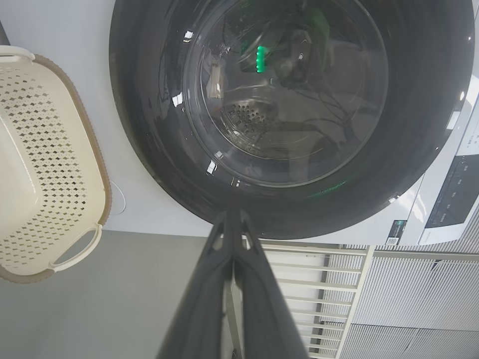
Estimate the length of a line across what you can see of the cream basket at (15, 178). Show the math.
Physical size ≈ 29.0 cm
Edges: (15, 47), (15, 281)
Size in the image = 281 - 47 = 234 px
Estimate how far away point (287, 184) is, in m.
0.400
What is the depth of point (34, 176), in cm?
43.5
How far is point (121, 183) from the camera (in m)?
0.481
